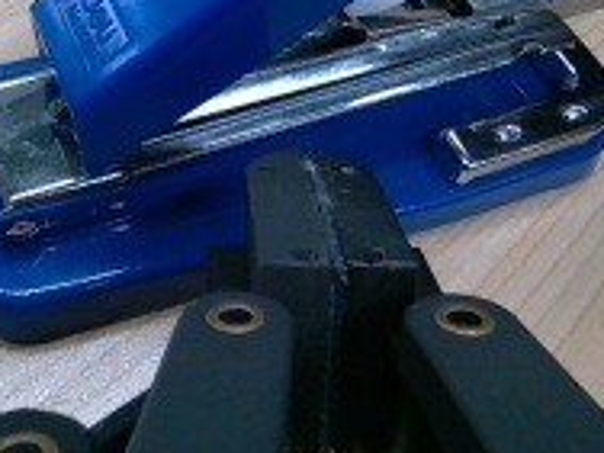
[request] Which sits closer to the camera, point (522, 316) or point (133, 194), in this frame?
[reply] point (133, 194)
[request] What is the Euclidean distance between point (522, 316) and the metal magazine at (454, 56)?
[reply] 4.9 centimeters
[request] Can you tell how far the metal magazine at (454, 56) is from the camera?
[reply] 12.9 centimeters
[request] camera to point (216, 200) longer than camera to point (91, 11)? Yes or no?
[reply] yes
